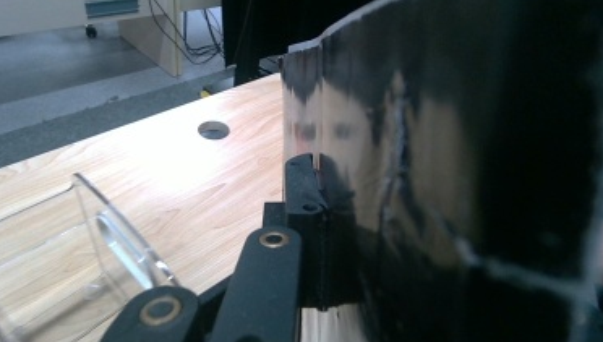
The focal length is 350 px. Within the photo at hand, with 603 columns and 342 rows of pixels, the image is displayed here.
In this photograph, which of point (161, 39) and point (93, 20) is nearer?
point (93, 20)

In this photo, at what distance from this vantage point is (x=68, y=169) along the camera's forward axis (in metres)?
0.434

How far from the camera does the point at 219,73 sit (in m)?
1.928

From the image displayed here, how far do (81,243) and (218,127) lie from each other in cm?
26.4

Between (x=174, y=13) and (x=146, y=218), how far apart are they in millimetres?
1506

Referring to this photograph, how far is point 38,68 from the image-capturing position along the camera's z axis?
5.352ft

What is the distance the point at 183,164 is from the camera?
1.579 feet

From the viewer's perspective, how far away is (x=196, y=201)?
1.435 feet

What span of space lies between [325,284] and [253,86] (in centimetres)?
62.1

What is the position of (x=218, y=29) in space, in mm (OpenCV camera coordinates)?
(-481, -811, 1980)

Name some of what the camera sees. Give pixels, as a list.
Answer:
- glossy cover (461, 156)

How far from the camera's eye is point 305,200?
0.092 m

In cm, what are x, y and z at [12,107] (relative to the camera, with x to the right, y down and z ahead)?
(-120.4, -26.3, 139.3)

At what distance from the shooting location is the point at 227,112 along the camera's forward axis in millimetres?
592

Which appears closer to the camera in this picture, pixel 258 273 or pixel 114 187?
pixel 258 273

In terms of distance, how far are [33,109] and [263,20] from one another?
1.064 metres

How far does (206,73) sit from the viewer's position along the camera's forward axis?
1.902 meters

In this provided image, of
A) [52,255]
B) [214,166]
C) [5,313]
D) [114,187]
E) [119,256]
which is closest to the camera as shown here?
[119,256]
